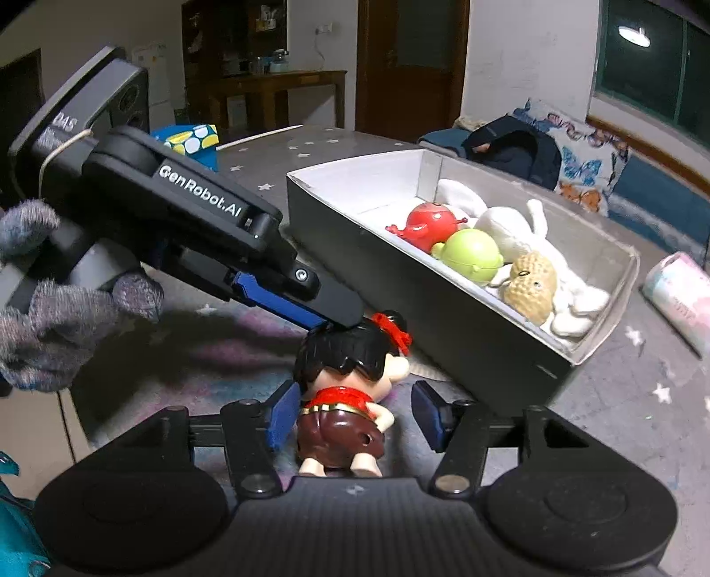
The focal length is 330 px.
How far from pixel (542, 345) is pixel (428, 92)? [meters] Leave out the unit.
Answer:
2.515
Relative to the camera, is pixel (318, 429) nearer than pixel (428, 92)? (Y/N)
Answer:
Y.
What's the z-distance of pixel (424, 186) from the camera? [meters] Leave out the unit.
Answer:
0.393
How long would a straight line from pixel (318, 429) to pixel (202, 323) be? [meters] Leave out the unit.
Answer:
0.165
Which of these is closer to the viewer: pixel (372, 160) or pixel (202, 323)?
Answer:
pixel (202, 323)
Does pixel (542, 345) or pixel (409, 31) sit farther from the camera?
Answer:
pixel (409, 31)
